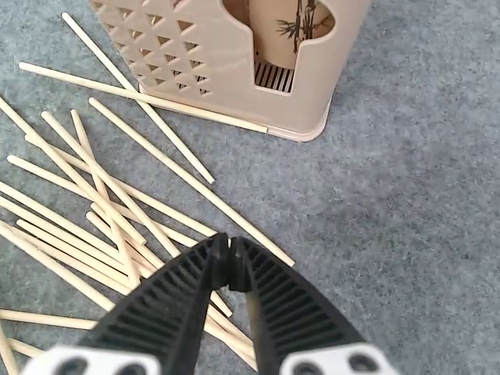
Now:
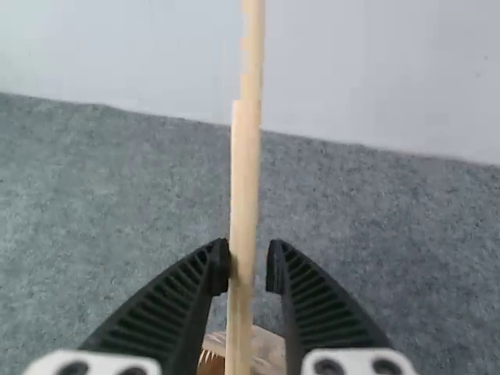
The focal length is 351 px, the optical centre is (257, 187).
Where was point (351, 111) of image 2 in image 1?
out of view
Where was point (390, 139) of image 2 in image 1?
out of view
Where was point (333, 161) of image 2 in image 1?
out of view
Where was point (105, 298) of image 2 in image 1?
[22, 26]
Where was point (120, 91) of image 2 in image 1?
out of view
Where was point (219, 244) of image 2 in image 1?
on the gripper
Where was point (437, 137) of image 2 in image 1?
out of view
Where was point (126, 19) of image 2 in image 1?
out of view
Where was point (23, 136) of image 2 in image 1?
out of view
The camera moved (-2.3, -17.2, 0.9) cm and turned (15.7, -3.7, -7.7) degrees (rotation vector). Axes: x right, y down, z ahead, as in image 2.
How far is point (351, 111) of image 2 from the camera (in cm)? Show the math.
Match in image 1: out of view, so can't triangulate
Depth by eye ≈ 37.1 cm
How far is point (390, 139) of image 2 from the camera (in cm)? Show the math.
Match in image 1: out of view, so can't triangulate
Depth by eye ≈ 39.2 cm
